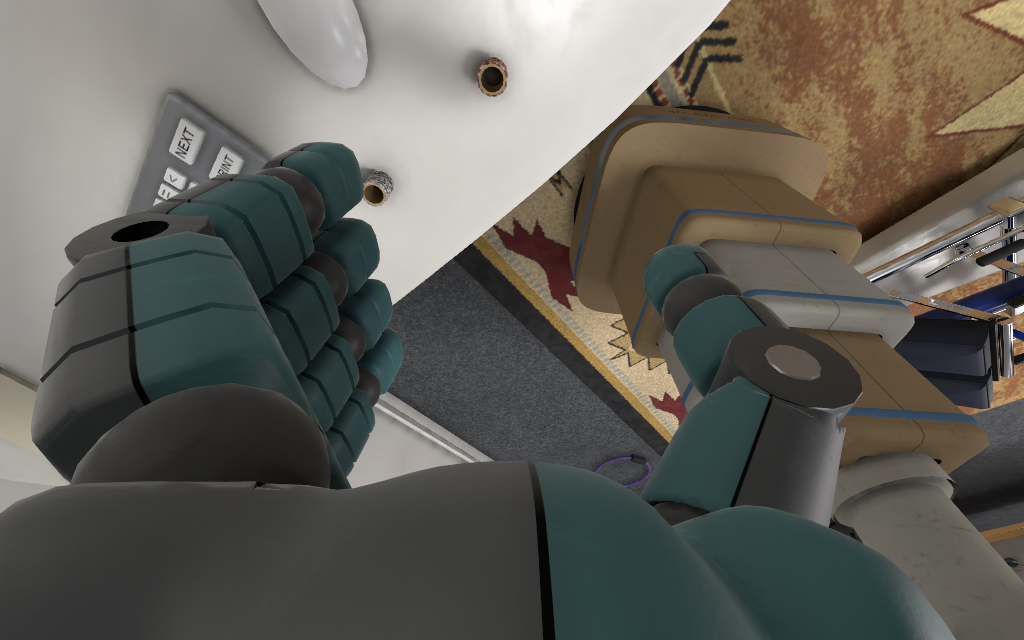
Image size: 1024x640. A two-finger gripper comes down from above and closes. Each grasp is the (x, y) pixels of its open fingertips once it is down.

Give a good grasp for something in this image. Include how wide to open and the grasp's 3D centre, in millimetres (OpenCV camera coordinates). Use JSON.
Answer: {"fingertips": [[464, 67], [520, 81]], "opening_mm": 42, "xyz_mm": [-14, -181, 296]}

